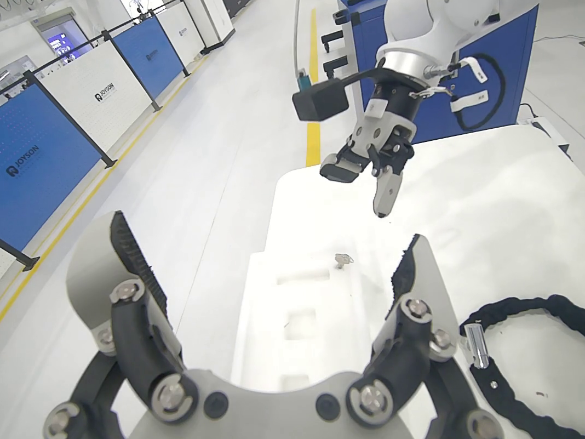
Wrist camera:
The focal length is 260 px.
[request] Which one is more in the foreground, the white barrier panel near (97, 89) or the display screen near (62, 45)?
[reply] The white barrier panel
